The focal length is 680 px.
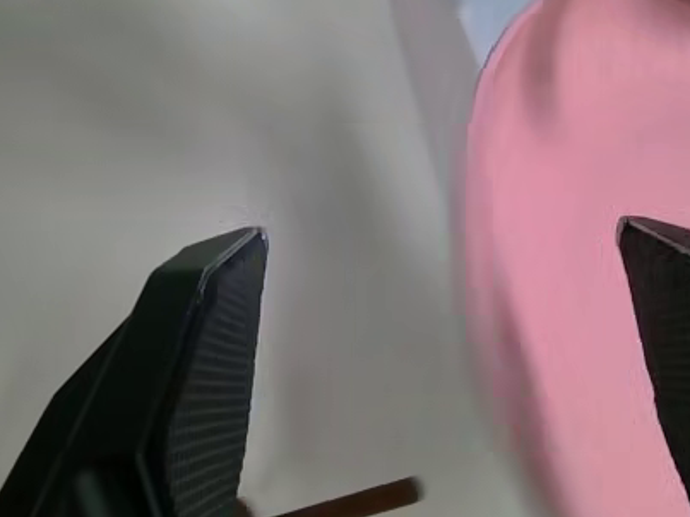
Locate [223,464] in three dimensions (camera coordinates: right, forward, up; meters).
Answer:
(-0.014, 0.079, -0.023)

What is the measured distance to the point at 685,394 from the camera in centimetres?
8.2

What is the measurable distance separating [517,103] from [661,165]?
51mm

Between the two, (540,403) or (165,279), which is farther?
(540,403)

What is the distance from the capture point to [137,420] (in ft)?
0.21

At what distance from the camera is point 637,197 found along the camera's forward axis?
0.17 m

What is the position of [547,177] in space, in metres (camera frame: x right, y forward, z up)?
(0.046, 0.151, 0.019)

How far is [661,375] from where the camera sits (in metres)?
0.09

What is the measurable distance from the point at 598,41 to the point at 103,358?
156 millimetres

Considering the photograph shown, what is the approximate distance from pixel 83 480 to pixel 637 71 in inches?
6.83

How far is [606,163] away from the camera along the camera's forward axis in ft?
0.55

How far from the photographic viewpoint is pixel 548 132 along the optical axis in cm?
16.2

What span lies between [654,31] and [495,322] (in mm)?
119

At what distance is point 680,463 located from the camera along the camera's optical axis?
84 mm

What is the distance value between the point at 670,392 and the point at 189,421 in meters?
0.06

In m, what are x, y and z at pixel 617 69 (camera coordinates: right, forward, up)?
(0.074, 0.177, 0.051)

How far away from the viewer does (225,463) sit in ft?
0.26

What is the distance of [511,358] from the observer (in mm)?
114
